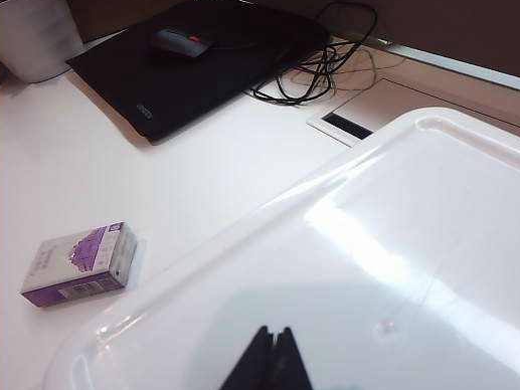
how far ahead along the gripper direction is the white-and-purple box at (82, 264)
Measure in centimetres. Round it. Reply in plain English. The fingertips would come level with the white-and-purple box at (82, 264) after a forward move of 20 centimetres.
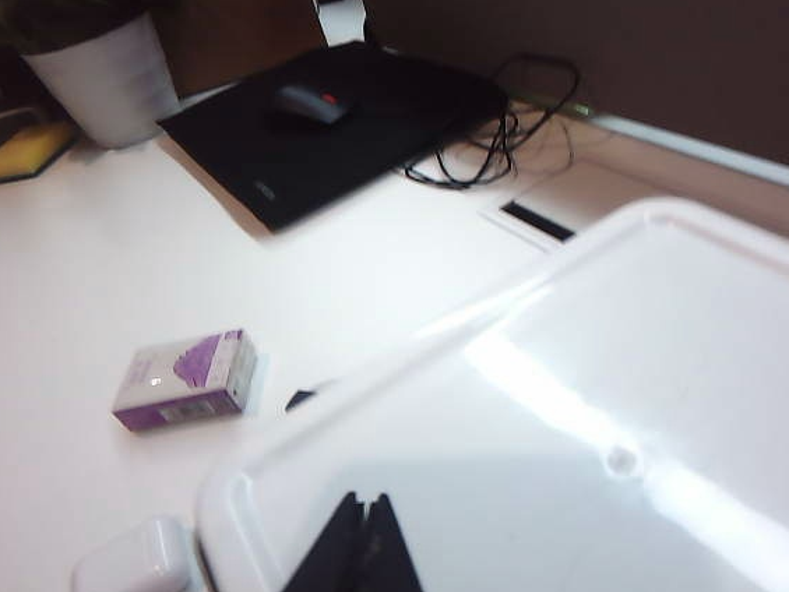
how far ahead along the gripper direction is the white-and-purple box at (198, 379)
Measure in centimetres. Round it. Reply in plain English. The fingertips would come level with the white-and-purple box at (198, 379) after a forward move of 23 centimetres.
